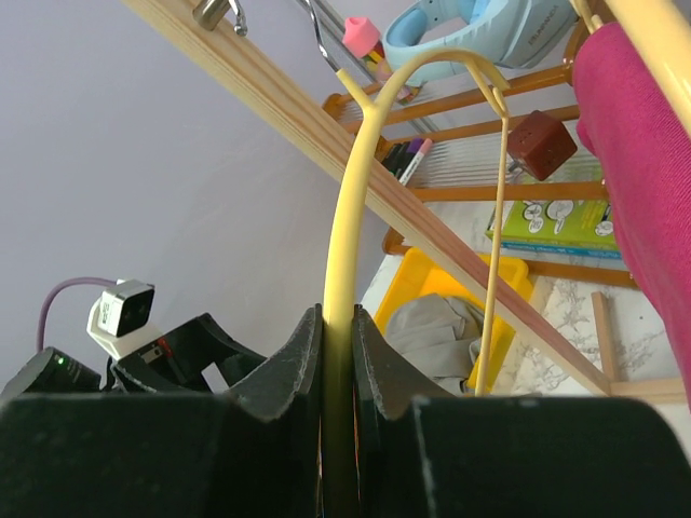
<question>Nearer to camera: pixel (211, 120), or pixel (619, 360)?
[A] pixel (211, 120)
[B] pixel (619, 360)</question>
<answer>B</answer>
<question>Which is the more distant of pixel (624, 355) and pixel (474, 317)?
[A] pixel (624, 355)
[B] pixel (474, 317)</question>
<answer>B</answer>
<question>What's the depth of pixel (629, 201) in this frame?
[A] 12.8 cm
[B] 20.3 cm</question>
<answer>B</answer>
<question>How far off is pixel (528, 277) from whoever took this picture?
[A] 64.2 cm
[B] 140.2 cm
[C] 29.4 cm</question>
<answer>A</answer>
